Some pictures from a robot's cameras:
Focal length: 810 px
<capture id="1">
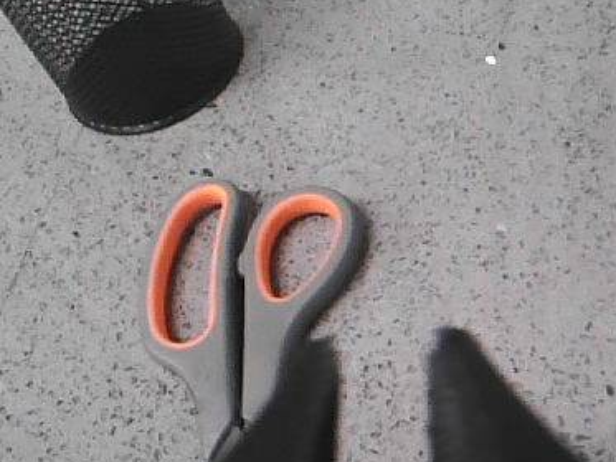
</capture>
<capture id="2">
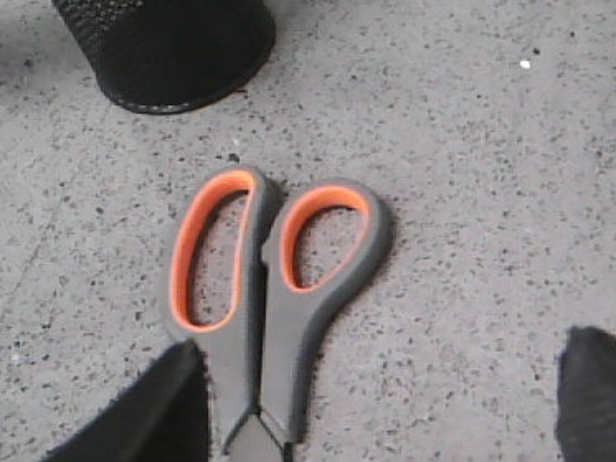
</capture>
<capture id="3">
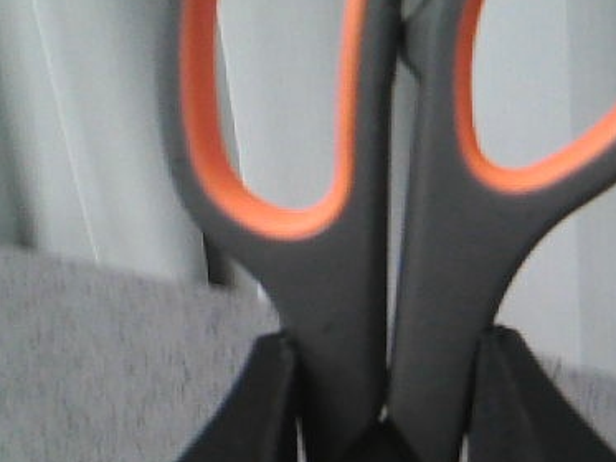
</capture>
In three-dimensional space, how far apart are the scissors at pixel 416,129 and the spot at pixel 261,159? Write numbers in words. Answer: Thirteen inches.
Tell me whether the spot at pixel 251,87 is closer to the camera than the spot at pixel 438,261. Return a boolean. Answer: False
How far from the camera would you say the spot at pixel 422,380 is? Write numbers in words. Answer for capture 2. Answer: Ten inches.
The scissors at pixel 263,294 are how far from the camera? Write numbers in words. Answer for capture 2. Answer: Eleven inches.
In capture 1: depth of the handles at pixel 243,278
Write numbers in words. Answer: Eleven inches.
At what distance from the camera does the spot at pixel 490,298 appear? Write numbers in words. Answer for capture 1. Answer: Ten inches.
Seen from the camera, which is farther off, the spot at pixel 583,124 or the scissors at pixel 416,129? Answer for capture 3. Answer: The spot at pixel 583,124.
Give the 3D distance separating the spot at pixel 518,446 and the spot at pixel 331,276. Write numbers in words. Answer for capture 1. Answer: Seven inches.
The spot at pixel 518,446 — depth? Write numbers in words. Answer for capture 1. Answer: Three inches.
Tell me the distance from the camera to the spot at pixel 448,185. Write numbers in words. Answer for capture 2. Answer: Eleven inches.
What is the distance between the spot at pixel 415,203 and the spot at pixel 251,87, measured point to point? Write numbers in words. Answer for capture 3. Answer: Thirteen inches.
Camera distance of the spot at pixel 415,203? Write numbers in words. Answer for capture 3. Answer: Four inches.
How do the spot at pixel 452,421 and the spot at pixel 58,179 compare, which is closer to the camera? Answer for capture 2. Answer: The spot at pixel 452,421.
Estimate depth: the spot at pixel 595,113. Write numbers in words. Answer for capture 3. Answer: Thirteen inches.
